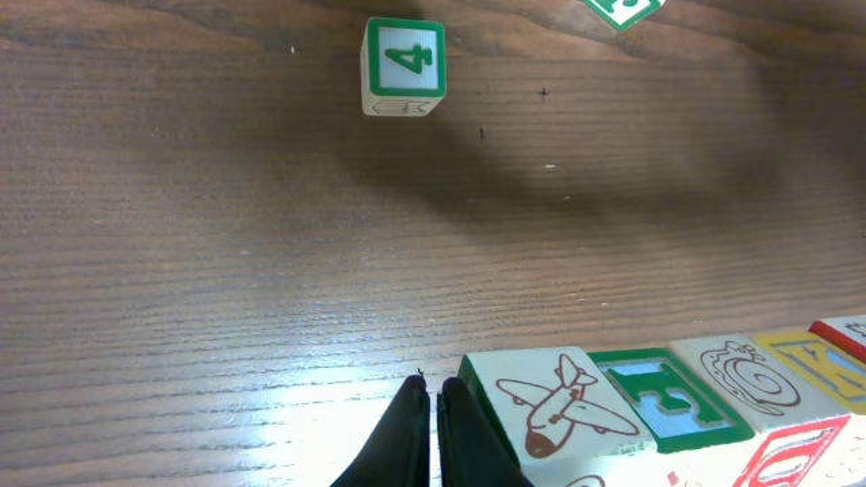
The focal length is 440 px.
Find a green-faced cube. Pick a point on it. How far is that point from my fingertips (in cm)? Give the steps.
Where the fingertips would meet: at (432, 400), depth ≈ 9.5 cm
Green-faced cube: at (403, 42), depth ≈ 16.3 cm
Ahead = object depth − fingertip depth = 16.3 − 9.5 = 6.8 cm
Right of the fingertips ≈ -1.1 cm
Down from the fingertips ≈ -10.9 cm
Total distance = √(ahead² + right² + down²) = √(6.8² + (-1.1)² + (-10.9)²) = 12.9 cm
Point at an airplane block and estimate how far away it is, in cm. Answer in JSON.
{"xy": [578, 441], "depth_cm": 8.5}
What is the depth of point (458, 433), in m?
0.07
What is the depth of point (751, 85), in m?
0.25
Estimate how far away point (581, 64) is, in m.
0.22
